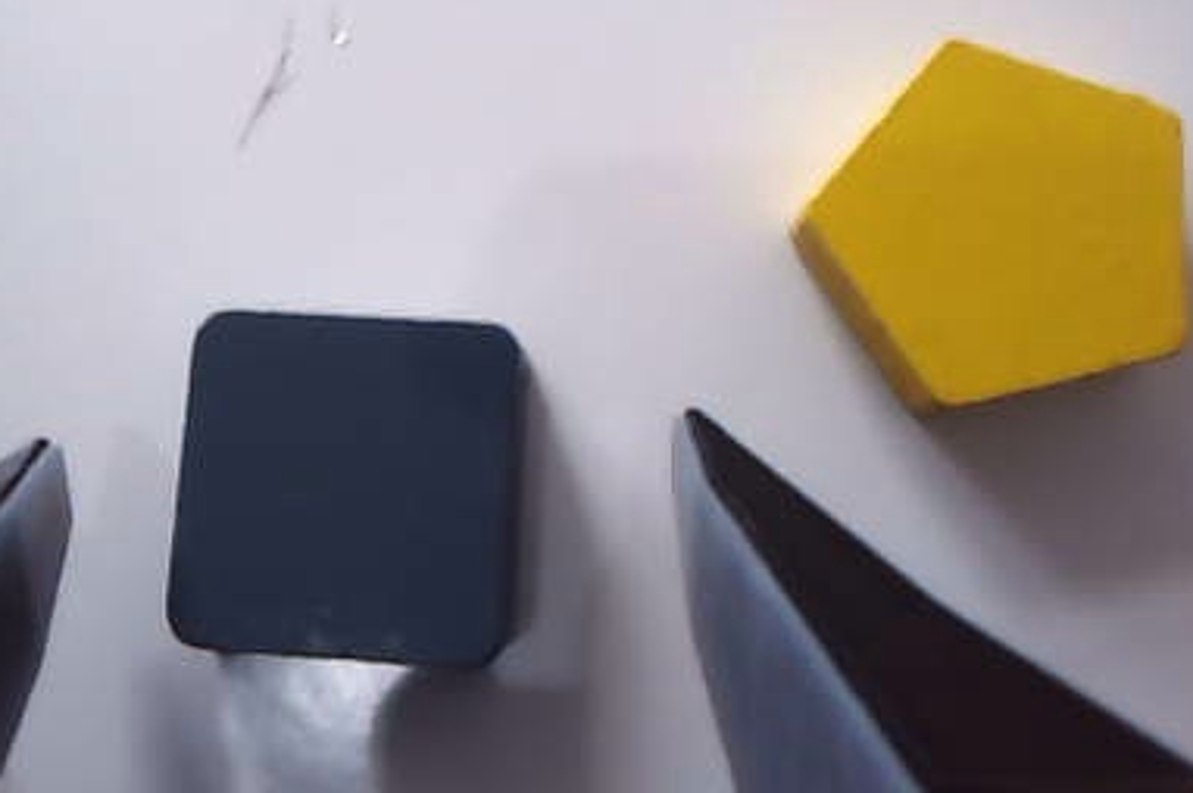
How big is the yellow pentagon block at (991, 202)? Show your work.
Real size ≈ 3.4 cm
Endpoints: (956, 43), (1033, 387)
Apparent size = √((1033 - 956)² + (387 - 43)²) = 353 px
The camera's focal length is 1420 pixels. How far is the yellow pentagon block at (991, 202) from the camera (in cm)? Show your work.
Distance = focal length × real size / apparent size = 1420 × 3.4 / 353 = 13.7 cm
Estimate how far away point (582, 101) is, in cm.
16.4
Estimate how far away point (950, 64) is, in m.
0.14
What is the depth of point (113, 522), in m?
0.16
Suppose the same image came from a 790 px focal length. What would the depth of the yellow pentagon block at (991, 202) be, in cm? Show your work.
Distance = focal length × real size / apparent size = 790 × 3.4 / 353 = 7.6 cm
